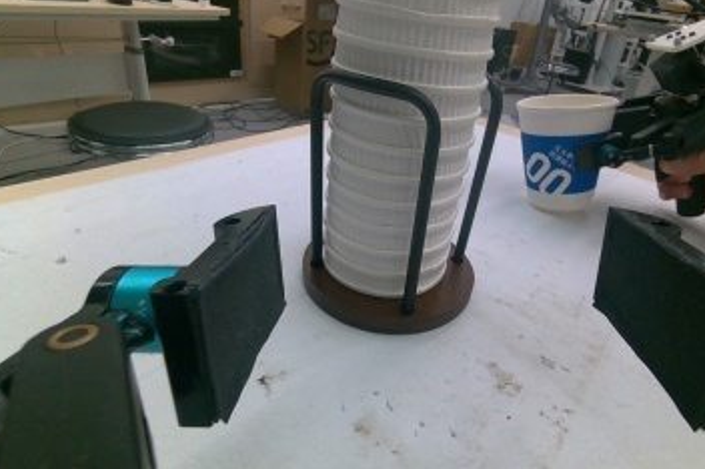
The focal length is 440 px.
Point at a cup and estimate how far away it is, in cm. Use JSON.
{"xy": [563, 121], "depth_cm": 35.2}
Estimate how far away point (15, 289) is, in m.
0.228
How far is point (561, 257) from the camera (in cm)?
33.0
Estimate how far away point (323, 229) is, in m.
0.253
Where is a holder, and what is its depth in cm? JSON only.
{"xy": [375, 313], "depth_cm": 23.4}
